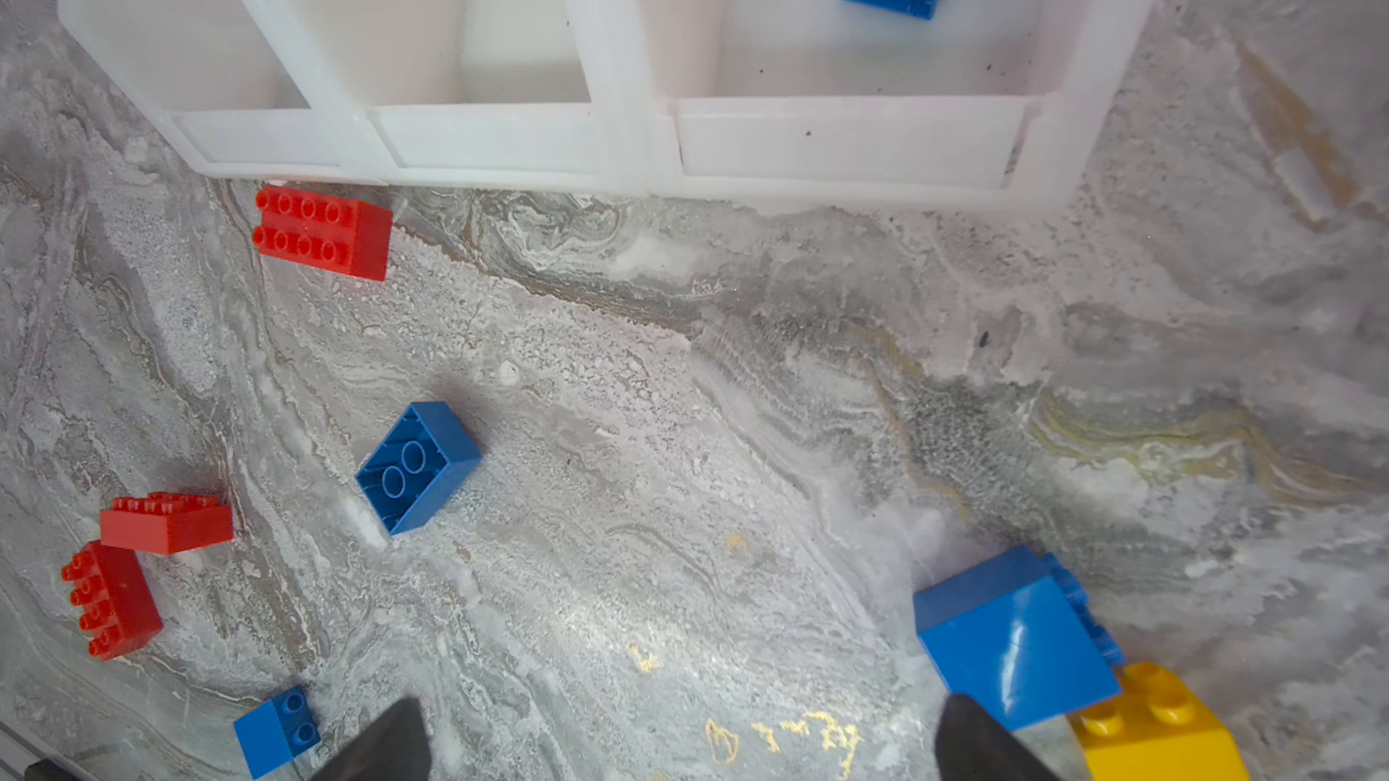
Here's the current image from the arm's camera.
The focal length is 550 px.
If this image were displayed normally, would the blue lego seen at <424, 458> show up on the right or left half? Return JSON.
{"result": "left"}
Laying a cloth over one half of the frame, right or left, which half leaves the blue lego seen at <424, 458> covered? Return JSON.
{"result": "left"}
